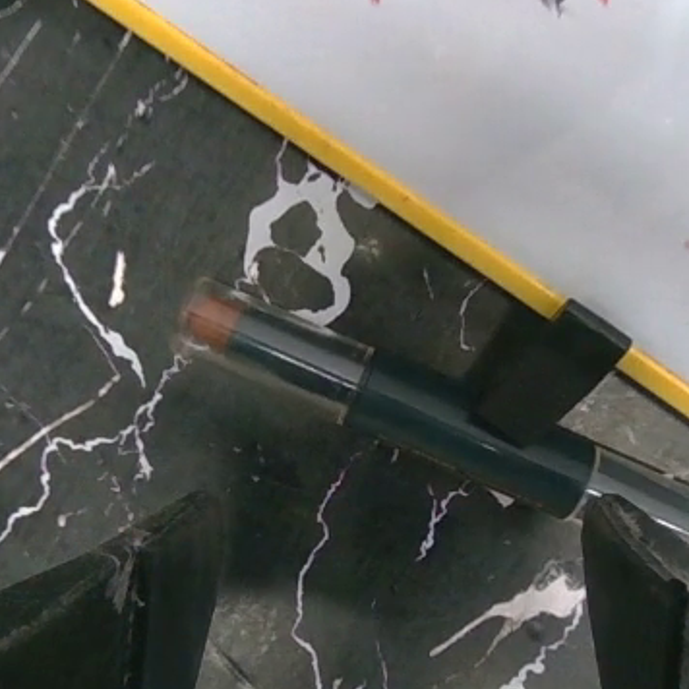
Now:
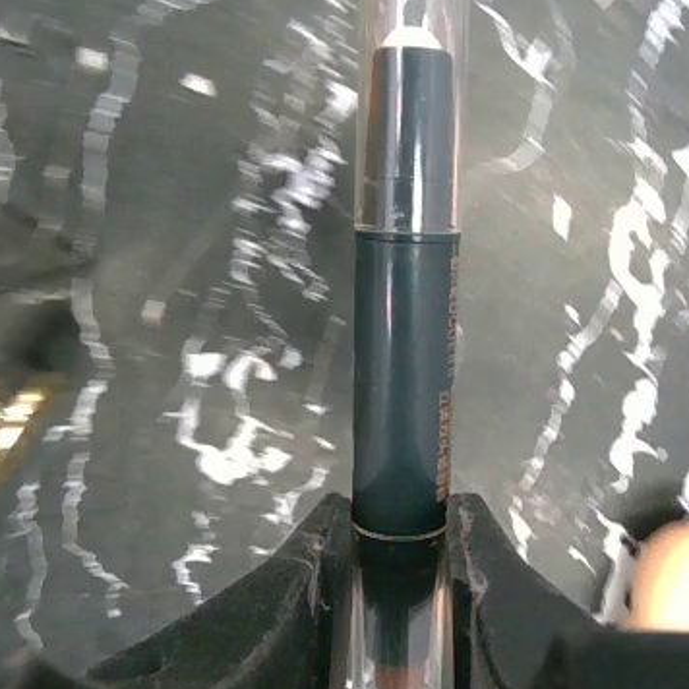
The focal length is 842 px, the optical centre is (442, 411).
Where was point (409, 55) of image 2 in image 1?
moved
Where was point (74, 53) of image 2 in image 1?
out of view
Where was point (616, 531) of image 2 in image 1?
out of view
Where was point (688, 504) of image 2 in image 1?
out of view
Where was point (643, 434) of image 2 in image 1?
out of view
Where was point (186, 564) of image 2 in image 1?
out of view
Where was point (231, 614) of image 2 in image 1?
on the gripper
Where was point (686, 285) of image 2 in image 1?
out of view
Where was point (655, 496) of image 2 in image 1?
out of view
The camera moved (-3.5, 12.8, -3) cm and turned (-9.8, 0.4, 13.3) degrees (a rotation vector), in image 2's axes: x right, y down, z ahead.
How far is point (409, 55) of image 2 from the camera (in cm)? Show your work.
Match in image 1: it moved, so can't triangulate
Depth by eye ≈ 12.4 cm
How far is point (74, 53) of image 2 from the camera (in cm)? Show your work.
Match in image 1: out of view, so can't triangulate
Depth by eye ≈ 21.1 cm
